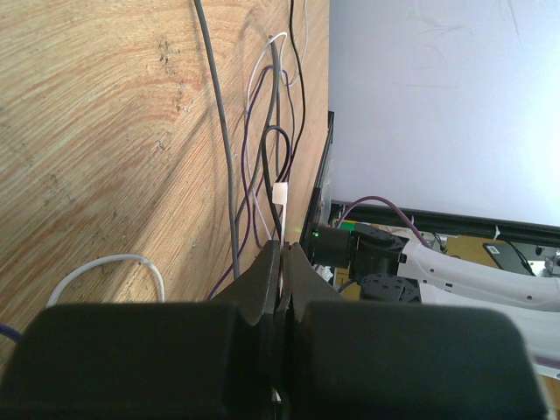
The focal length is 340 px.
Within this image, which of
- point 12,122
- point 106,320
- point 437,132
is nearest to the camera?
point 106,320

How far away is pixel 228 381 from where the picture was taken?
36mm

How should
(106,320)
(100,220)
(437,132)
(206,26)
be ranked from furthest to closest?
(437,132) > (206,26) > (100,220) > (106,320)

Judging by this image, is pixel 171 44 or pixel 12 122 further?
pixel 171 44

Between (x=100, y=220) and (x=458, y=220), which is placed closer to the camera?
(x=100, y=220)

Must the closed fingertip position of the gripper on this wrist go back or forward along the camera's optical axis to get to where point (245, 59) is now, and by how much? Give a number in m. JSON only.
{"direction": "forward", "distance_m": 0.063}

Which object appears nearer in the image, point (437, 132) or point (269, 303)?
point (269, 303)

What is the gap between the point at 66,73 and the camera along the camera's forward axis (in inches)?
3.55

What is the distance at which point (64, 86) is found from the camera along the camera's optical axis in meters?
0.09

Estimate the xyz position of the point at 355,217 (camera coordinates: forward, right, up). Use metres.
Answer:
(0.878, 0.192, -0.016)

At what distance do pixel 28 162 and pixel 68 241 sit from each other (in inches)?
1.01

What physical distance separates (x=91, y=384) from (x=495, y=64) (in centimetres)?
72.1

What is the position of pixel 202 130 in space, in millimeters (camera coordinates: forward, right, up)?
(169, -39, 40)

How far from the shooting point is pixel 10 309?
3.29 inches

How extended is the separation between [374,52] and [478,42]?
16.6 centimetres

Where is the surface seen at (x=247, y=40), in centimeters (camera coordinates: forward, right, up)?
(21.0, -2.1, 10.5)

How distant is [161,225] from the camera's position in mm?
145

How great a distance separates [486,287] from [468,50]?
0.40 meters

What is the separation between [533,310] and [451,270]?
0.314 feet

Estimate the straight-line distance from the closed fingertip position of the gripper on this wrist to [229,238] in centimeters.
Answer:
8.2

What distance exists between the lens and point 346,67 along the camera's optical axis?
2.098ft

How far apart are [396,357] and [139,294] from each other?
0.12 m

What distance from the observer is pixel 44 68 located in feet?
0.28

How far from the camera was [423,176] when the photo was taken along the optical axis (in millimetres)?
773

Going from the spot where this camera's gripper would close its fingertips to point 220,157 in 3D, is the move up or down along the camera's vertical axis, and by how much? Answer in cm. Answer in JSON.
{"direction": "up", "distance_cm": 4.9}

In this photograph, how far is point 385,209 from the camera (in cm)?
85.5

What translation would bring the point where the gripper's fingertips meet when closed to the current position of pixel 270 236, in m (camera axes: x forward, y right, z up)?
(0.188, -0.003, -0.007)
